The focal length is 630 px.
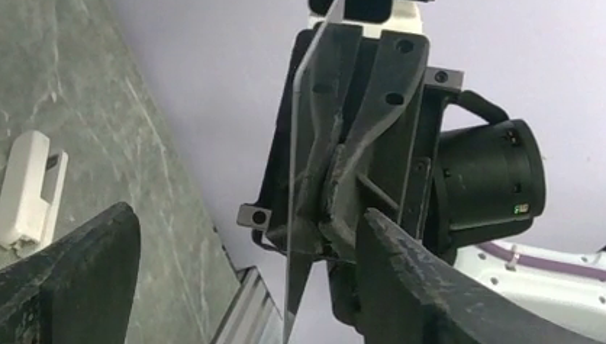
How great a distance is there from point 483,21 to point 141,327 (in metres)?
0.513

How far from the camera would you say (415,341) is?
0.089 meters

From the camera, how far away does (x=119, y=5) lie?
2.656 ft

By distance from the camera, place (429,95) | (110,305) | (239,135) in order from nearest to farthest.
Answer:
(110,305), (429,95), (239,135)

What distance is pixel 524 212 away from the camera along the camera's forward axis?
34.1 centimetres

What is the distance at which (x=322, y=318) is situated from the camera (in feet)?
3.005

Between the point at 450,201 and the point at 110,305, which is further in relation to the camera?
the point at 450,201

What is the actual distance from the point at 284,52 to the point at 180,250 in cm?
27.8

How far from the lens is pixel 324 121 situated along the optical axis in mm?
238

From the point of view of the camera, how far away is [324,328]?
921 millimetres

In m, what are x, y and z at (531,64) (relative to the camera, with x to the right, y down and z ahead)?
(0.270, -0.128, 0.751)

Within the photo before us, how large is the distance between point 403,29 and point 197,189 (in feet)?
1.831

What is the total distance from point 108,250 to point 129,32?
0.754 metres

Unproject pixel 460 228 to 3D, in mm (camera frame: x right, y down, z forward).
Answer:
(86, 31, 349)

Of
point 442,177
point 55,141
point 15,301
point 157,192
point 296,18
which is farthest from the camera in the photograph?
point 296,18

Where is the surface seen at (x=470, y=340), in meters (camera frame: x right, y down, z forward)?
(0.019, 0.019, 0.074)

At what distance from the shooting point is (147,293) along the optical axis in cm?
62.7

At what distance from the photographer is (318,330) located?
92.3 cm

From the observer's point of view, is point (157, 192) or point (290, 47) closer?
point (157, 192)

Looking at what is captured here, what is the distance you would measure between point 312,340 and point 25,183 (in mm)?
564

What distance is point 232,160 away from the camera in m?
0.850

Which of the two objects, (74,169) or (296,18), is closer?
(74,169)

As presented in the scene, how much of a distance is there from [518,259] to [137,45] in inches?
22.74
